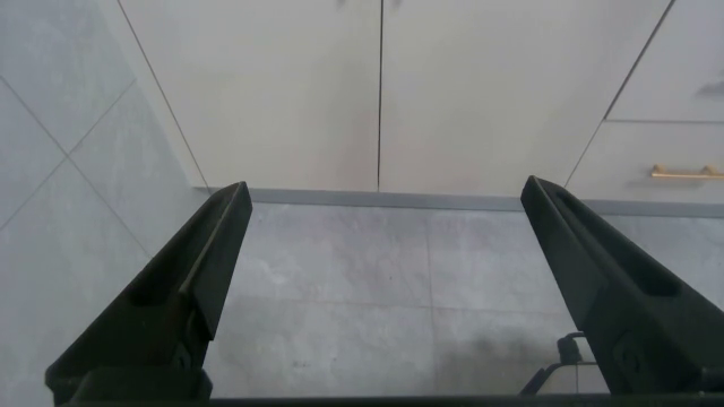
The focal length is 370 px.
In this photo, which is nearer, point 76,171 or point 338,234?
point 76,171

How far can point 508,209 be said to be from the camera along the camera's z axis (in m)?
0.991

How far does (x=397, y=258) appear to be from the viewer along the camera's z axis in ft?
2.966

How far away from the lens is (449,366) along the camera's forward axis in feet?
2.421

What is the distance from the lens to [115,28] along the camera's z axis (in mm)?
596

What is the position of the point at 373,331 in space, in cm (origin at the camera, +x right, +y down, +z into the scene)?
(2.0, 26.6, 78.6)

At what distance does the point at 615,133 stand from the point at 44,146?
967 mm

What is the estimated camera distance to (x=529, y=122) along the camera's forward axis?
2.322 ft

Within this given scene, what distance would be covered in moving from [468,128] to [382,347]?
0.483 m

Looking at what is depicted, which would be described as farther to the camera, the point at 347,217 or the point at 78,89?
the point at 347,217

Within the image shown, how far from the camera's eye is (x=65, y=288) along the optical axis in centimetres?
52.3

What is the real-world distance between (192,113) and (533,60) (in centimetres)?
63.9

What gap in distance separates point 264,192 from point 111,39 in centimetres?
47.8

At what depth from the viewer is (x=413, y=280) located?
2.831 ft

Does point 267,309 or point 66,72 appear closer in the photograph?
point 66,72

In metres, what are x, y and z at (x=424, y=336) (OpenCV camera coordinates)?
(0.129, 0.273, 0.778)

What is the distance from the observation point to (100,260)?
59.2 centimetres
